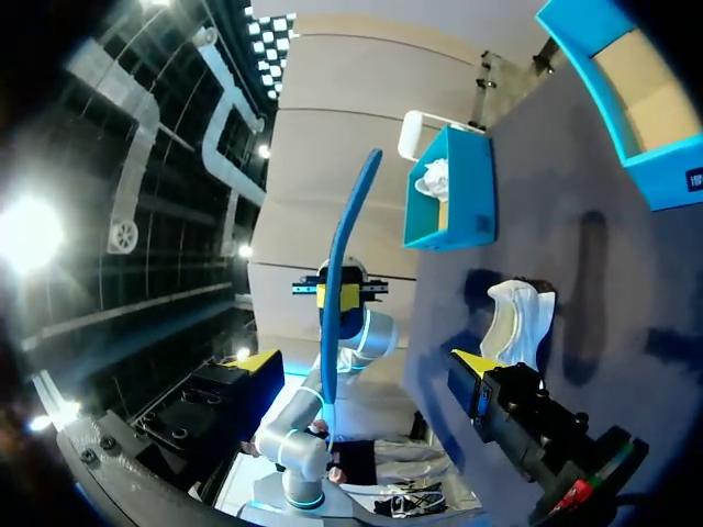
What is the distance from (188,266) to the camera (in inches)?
153.50

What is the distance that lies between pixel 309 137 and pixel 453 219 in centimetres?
178.3

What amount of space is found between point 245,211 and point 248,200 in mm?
299

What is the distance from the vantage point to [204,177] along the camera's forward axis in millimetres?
3927

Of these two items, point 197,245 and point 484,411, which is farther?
point 197,245

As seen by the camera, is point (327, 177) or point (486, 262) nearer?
point (486, 262)

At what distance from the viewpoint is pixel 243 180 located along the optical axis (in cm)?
481.5

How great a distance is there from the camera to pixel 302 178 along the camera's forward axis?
186.0 centimetres

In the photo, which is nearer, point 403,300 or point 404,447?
point 404,447

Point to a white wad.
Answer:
[437,177]

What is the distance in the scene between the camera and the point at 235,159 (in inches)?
175.20

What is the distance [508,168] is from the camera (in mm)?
449

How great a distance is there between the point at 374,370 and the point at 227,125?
553.3cm

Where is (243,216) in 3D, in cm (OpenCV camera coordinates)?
(-323.0, -138.7, 531.9)

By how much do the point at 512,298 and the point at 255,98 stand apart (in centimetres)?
607.4

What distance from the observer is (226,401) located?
5.9cm

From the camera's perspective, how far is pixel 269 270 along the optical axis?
1.77 metres

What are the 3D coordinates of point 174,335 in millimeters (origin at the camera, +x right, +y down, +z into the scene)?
(-3924, 1332, 3345)
